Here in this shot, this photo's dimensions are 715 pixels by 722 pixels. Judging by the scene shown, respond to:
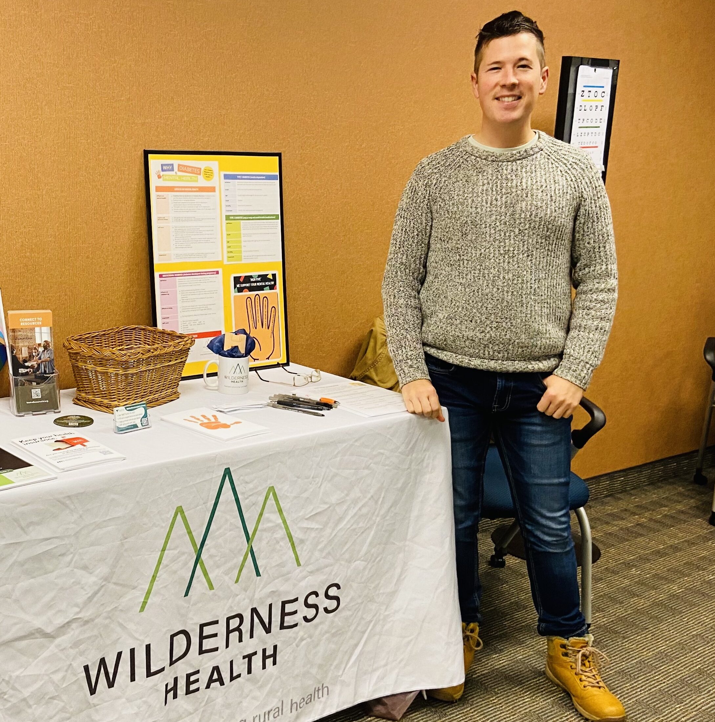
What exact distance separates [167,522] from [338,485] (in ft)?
1.22

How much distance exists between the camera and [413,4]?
91.3 inches

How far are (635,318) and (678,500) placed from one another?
78cm

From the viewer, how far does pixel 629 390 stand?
3.29 meters

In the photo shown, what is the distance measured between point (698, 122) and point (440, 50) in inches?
54.6

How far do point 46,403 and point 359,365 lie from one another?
0.99m

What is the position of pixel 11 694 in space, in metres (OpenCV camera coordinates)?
(-0.55, 0.53, 1.26)

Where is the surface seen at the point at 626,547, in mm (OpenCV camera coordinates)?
(943, 653, 2777)

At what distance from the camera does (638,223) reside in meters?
3.12

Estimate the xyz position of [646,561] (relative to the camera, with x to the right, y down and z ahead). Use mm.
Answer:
(975, 675, 2672)

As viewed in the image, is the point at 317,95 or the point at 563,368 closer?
the point at 563,368

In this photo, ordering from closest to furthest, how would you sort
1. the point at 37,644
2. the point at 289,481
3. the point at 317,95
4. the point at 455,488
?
the point at 37,644 < the point at 289,481 < the point at 455,488 < the point at 317,95

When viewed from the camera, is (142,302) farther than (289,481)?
Yes

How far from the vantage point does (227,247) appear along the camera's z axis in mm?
2031

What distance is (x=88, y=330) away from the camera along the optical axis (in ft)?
6.37

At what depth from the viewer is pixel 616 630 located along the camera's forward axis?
221cm

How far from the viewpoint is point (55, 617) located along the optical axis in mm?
1289

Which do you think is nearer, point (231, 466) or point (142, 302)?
point (231, 466)

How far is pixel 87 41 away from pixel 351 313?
3.37ft

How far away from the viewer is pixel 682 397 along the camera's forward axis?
138 inches

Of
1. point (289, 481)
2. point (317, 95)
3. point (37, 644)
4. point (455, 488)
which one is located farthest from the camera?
point (317, 95)

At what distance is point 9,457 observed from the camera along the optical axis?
4.44 ft

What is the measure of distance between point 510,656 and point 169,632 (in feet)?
3.32
